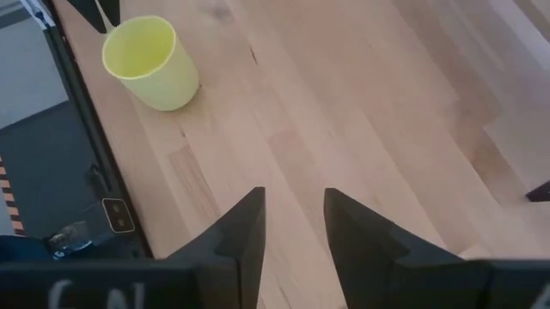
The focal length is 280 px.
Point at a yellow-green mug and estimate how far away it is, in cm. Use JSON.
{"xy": [146, 57], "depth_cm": 35.5}
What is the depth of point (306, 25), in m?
0.43
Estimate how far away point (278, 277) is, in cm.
33.8
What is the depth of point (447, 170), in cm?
37.5
